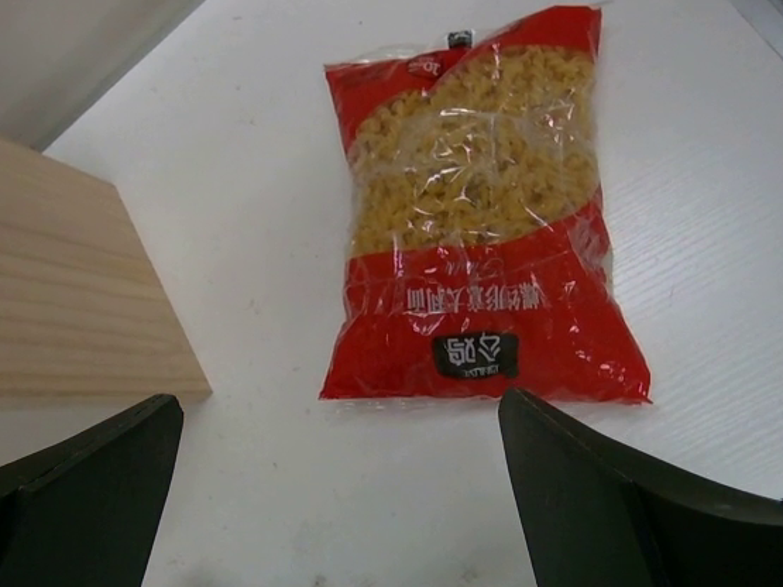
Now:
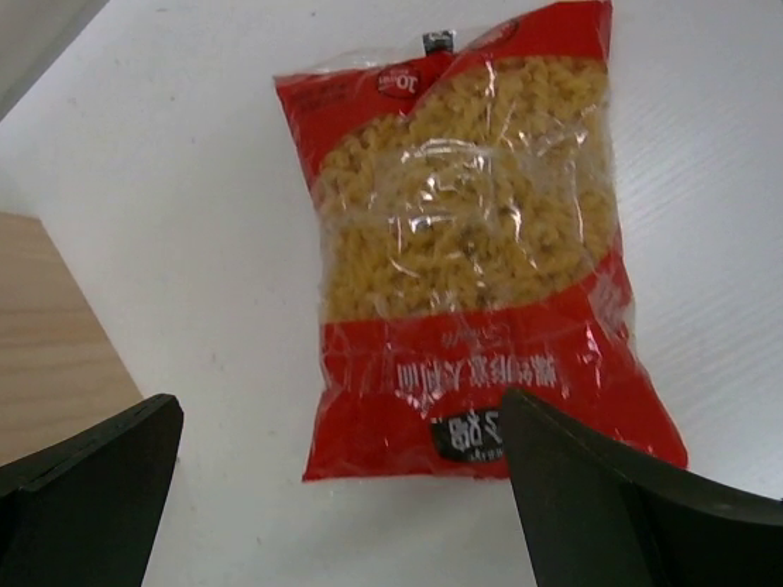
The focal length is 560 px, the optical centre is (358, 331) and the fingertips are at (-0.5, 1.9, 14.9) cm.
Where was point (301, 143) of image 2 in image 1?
[342, 114]
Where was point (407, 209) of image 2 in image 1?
[424, 162]
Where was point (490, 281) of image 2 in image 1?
[489, 223]
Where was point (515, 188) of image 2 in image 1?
[513, 147]
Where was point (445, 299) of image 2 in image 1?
[450, 235]
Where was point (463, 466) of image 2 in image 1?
[459, 384]
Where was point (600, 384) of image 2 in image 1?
[576, 308]
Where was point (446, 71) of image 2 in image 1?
[463, 57]
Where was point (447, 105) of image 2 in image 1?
[462, 82]
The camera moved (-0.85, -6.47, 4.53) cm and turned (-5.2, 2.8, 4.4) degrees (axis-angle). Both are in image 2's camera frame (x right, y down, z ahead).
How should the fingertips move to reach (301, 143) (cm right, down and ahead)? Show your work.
Match in image 1: (342, 114)
Lens distortion: small
Corrected for the turn = (342, 114) rotated by (5.2, -2.8, -4.4) degrees = (294, 55)
Parallax in y = 55 - 143 = -88 px
Pixels from centre = 55 - 331 = -276 px
Depth = (focal length * move down - pixels from centre * move ahead) / parallax = (560 * (-6.47) - (-276) * 4.53) / (-88) = (-3623.2 - (-1250.28)) / (-88) = -2372.92 / (-88) = 27.0 cm
Right of the camera = (x - centre x) * depth / focal length = (301 - 358) * 27.0 / 560 = -2.7 cm
Down from the camera = (y - centre y) * depth / focal length = (143 - 331) * 27.0 / 560 = -9.1 cm
From the fingertips = (right, down, depth) - fingertips = (-2.7, -9.1, 27.0) - (-0.5, 1.9, 14.9) = (-2.2, -11.0, 12.1) cm
Between the fingers? no
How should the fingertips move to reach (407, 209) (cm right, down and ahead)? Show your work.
Match in image 1: (424, 162)
Lens distortion: small
Corrected for the turn = (424, 162) rotated by (5.2, -2.8, -4.4) degrees = (383, 102)
Parallax in y = 102 - 209 = -107 px
Pixels from centre = 102 - 331 = -229 px
Depth = (focal length * move down - pixels from centre * move ahead) / parallax = (560 * (-6.47) - (-229) * 4.53) / (-107) = (-3623.2 - (-1037.37)) / (-107) = -2585.83 / (-107) = 24.2 cm
Right of the camera = (x - centre x) * depth / focal length = (407 - 358) * 24.2 / 560 = 2.1 cm
Down from the camera = (y - centre y) * depth / focal length = (209 - 331) * 24.2 / 560 = -5.3 cm
From the fingertips = (right, down, depth) - fingertips = (2.1, -5.3, 24.2) - (-0.5, 1.9, 14.9) = (2.6, -7.2, 9.3) cm
Between the fingers? no
